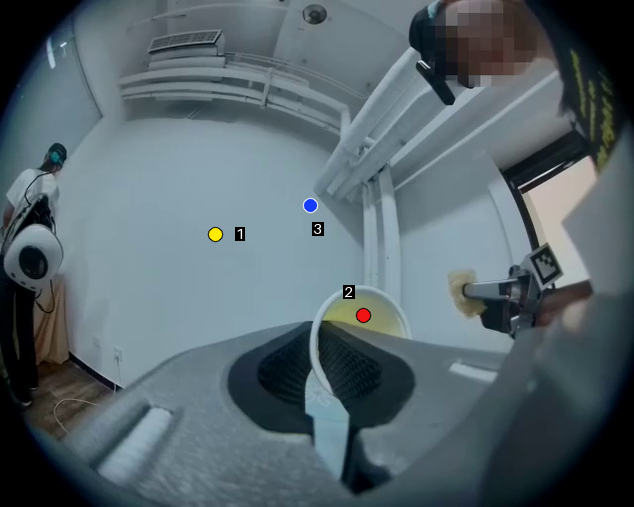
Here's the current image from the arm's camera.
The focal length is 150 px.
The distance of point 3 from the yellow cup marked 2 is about 124.8 cm.
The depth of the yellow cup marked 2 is 12.1 cm.
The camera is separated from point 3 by 128.2 cm.
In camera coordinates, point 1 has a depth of 92.7 cm.
